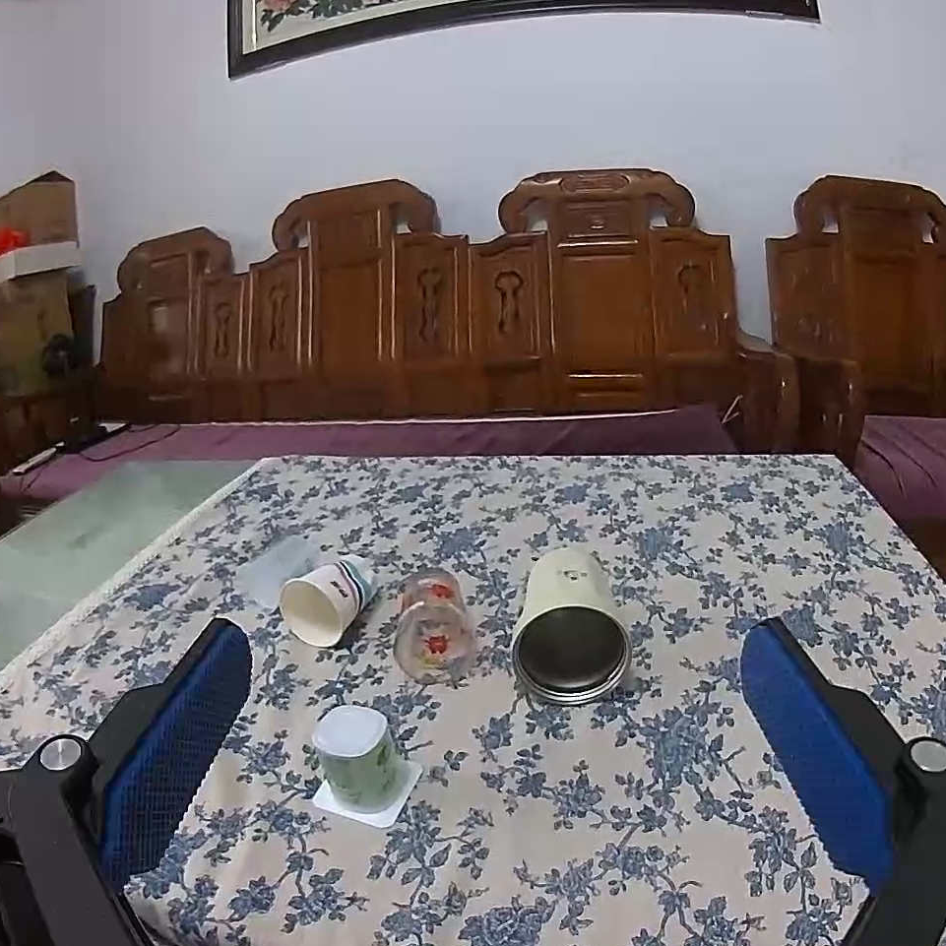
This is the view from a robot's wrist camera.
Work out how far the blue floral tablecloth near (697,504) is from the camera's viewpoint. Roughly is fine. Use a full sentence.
From the viewpoint of this photo, the blue floral tablecloth near (697,504) is 77 centimeters away.
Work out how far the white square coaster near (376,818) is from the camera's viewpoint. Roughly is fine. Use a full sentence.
From the viewpoint of this photo, the white square coaster near (376,818) is 35 centimeters away.
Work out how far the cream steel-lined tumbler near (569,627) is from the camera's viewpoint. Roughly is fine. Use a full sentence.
From the viewpoint of this photo, the cream steel-lined tumbler near (569,627) is 47 centimeters away.
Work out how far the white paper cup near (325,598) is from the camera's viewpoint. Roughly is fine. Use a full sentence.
From the viewpoint of this photo, the white paper cup near (325,598) is 52 centimeters away.
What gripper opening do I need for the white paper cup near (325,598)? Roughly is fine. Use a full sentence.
The span of the white paper cup near (325,598) from edge to edge is 7 centimeters.
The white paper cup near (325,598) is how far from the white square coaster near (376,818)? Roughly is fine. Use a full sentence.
The white square coaster near (376,818) and the white paper cup near (325,598) are 22 centimeters apart.
